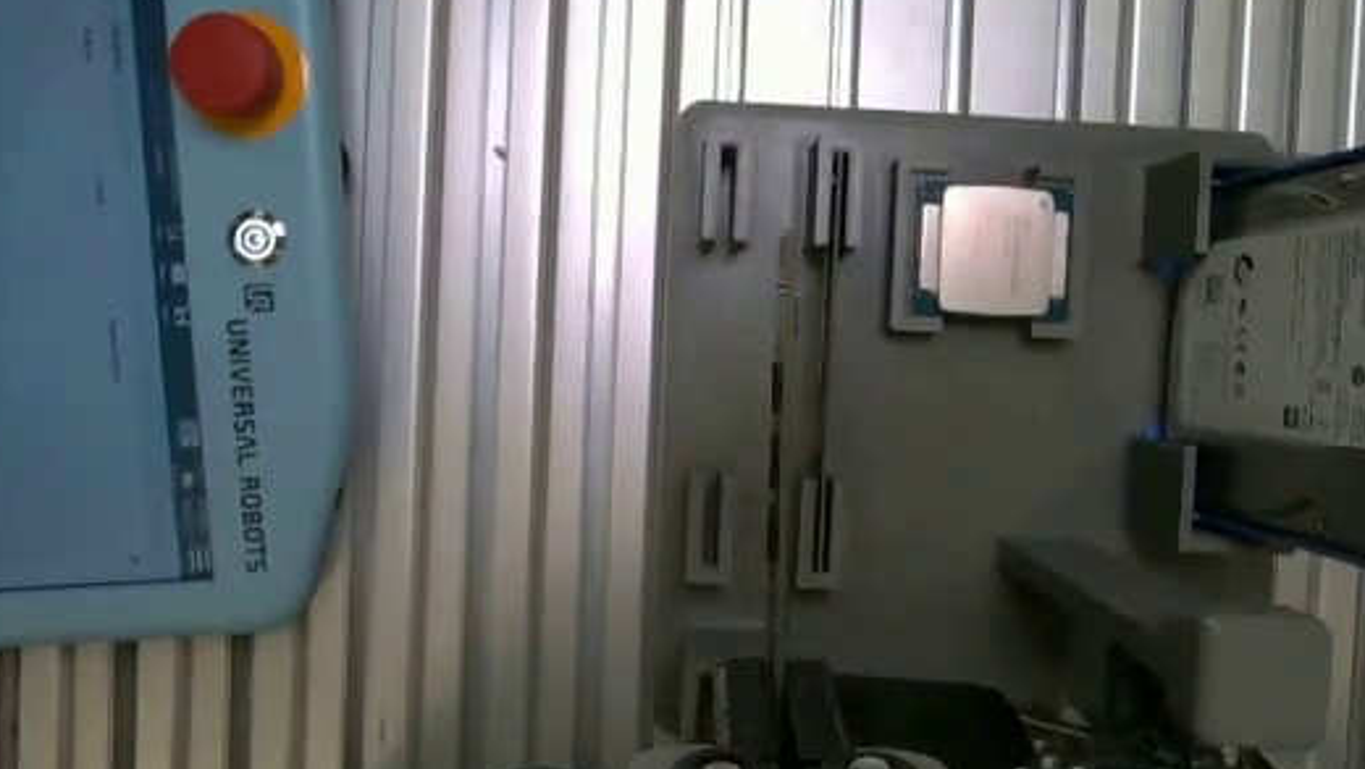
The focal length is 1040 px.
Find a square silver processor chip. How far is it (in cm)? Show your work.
Pixel: (996, 229)
Edge pixels: (994, 187), (994, 316)
Size in pixels = 316 − 187 = 129 px
True size ≈ 4.2 cm
Distance = focal length × true size ÷ size in pixels = 1040 × 4.2 ÷ 129 = 33.9 cm
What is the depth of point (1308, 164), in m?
0.285
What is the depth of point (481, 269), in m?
0.358
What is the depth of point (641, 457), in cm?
35.9
